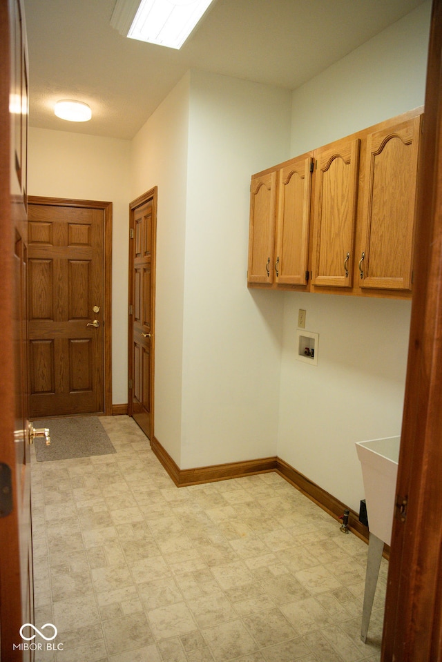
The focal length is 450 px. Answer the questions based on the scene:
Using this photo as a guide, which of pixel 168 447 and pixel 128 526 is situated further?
pixel 168 447

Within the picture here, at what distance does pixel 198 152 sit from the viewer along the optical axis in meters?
3.02

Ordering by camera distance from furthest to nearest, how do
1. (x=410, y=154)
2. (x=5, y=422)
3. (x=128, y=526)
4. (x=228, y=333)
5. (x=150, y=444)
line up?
(x=150, y=444)
(x=228, y=333)
(x=128, y=526)
(x=410, y=154)
(x=5, y=422)

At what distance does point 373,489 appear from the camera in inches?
72.4

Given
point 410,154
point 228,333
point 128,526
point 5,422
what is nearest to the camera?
point 5,422

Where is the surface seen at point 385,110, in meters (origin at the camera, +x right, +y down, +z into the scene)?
(0.87, -1.17, 2.39)

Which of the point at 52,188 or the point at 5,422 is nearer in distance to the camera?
the point at 5,422

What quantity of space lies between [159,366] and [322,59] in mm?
2394

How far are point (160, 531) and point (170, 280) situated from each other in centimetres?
170

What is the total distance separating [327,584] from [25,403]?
174 centimetres

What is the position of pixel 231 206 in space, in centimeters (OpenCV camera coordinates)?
(7, -87, 316)

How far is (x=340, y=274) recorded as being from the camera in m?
2.27

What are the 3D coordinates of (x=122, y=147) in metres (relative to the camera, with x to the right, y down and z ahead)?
(-1.00, -1.86, 4.59)

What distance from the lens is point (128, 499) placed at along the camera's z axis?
2.99 meters

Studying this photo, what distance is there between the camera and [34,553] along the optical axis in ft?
7.77

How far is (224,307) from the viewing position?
3.21m

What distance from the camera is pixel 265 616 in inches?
77.9

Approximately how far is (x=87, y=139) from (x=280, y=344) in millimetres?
2844

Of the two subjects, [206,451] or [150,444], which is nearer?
[206,451]

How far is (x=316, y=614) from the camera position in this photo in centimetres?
200

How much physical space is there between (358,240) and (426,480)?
4.83ft

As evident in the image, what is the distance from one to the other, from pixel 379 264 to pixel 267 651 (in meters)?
1.66

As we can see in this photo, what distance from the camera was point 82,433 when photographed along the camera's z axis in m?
4.18
